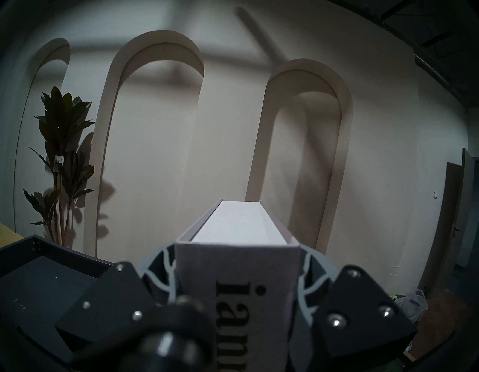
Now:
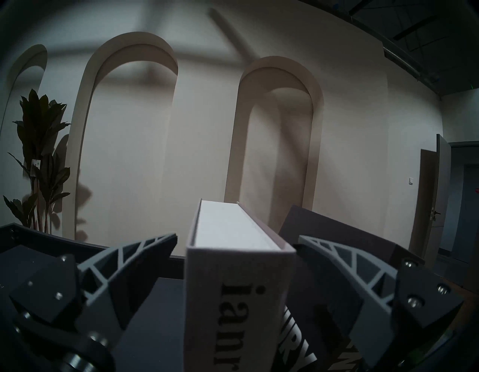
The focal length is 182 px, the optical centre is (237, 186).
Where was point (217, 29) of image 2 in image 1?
[245, 29]
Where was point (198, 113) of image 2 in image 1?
[223, 117]
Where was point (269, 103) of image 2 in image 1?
[295, 107]
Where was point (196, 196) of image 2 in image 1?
[217, 197]
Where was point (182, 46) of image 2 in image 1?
[209, 47]
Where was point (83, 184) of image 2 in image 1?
[107, 181]
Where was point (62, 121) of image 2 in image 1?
[87, 119]
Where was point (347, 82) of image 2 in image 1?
[378, 89]
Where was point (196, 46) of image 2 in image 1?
[223, 47]
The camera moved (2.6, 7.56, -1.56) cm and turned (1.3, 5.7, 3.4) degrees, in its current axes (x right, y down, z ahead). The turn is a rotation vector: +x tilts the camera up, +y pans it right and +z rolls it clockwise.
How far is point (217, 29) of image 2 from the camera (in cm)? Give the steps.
Match in image 1: (245, 29)
Lens distortion: too large to triangulate
Depth: about 136.1 cm
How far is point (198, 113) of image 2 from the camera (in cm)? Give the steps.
Match in image 1: (223, 117)
Lens distortion: small
Without the rotation = (223, 117) rotated by (-1.3, -5.7, -3.4) degrees = (201, 122)
Disparity in y = 122 - 113 = 9 px, too small to triangulate
Depth: about 137.9 cm
